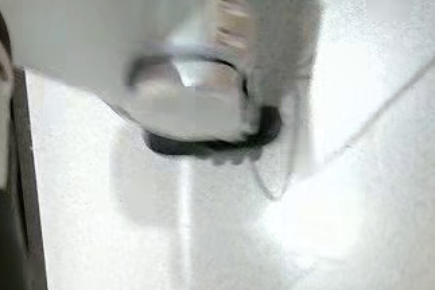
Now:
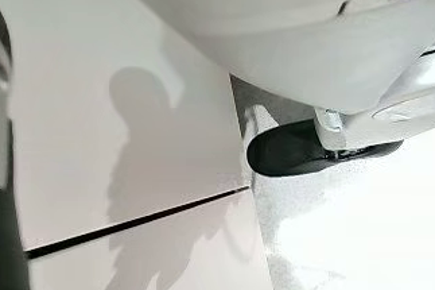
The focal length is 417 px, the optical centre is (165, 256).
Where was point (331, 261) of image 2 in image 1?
[111, 208]
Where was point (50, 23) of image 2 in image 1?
out of view
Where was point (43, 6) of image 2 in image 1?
out of view
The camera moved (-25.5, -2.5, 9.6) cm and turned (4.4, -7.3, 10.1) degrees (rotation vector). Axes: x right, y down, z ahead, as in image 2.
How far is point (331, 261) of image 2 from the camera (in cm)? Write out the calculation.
Match in image 1: (111, 208)
Lens distortion: small
With the camera's turn undone = (111, 208) rotated by (-4.4, 7.3, -10.1) degrees = (160, 246)
Disparity in x = 160 − 331 = -171 px
Pixels from centre = 160 − 165 = -5 px
Depth = (focal length × move right − pixels from centre × move ahead) / disparity = (417 × (-25.5) − (-5) × 9.6) / (-171) = (-10633.5 − (-48)) / (-171) = -10585.5 / (-171) = 61.9 cm
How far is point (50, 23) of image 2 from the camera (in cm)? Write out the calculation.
Match in image 1: out of view, so can't triangulate
Estimated depth ≈ 19.0 cm
